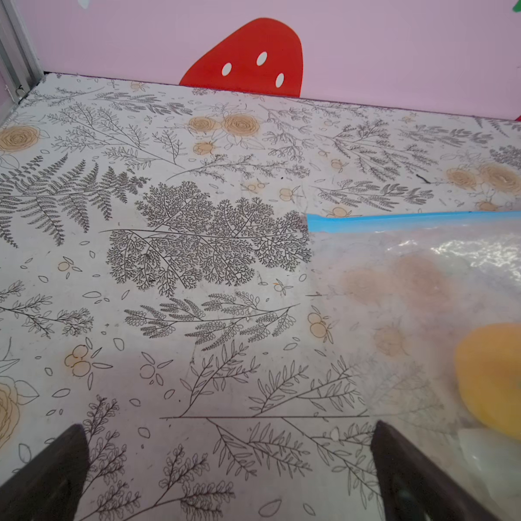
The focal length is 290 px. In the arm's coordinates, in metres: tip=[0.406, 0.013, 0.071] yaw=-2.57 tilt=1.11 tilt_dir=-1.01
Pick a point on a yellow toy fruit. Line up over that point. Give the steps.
Yellow toy fruit: pixel (492, 375)
Where the gripper would land: (227, 465)
Gap right in the picture ≈ 0.132 m
Gap up in the picture ≈ 0.033 m
Picture right, in the arm's axes = (cos(yaw), sin(yaw)) = (cos(-2.57), sin(-2.57)) = (-0.841, -0.541)
Picture up, in the arm's axes = (-sin(yaw), cos(yaw)) = (0.541, -0.841)
Move = gap right * picture right + gap up * picture up = 0.132 * (-0.841, -0.541) + 0.033 * (0.541, -0.841) = (-0.093, -0.099) m
Target = tip + move = (0.406, 0.013) + (-0.093, -0.099) = (0.313, -0.086) m
Distance to move = sqrt((-0.093)^2 + (-0.099)^2) = 0.136 m
Lined up before the move (within 0.02 m)? 0.136 >= 0.02, so no
